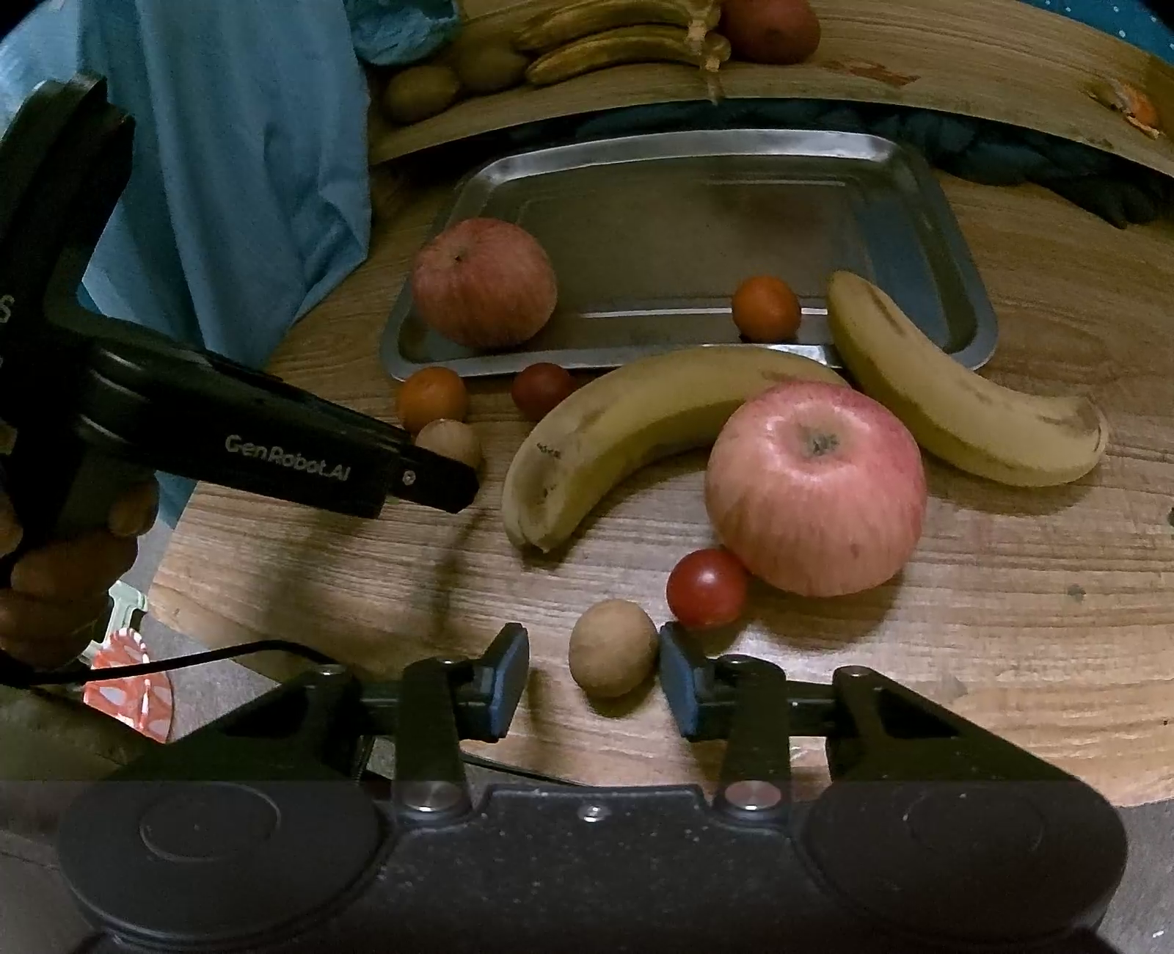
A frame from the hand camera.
<question>For a person standing where the camera is and facing the same way, which hand, right or left, is farther from the wooden board at (1029,614)?
(A) right (B) left</question>
<answer>(B)</answer>
<question>If you cut the photo in half but wanted to keep the part of the wooden board at (1029,614), which half would you keep, right or left?
(A) left (B) right</question>
<answer>(B)</answer>
